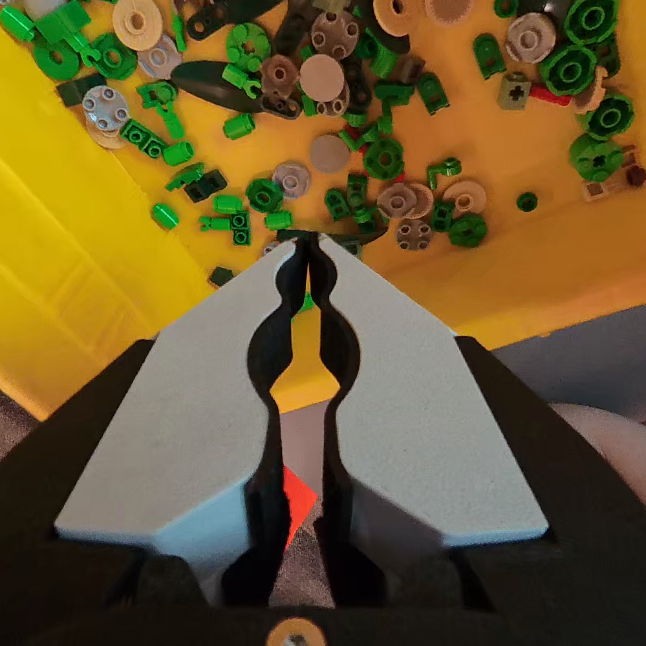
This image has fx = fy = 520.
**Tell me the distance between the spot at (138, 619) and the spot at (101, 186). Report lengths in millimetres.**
About 175 millimetres.

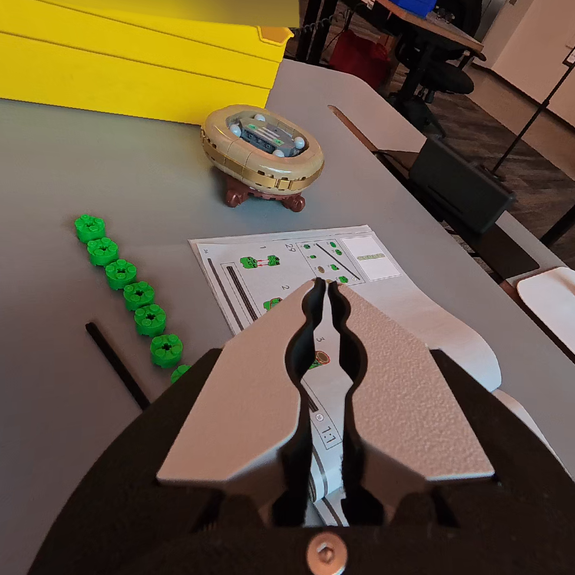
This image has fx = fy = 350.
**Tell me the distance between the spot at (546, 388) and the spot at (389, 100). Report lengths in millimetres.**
About 3356 millimetres.

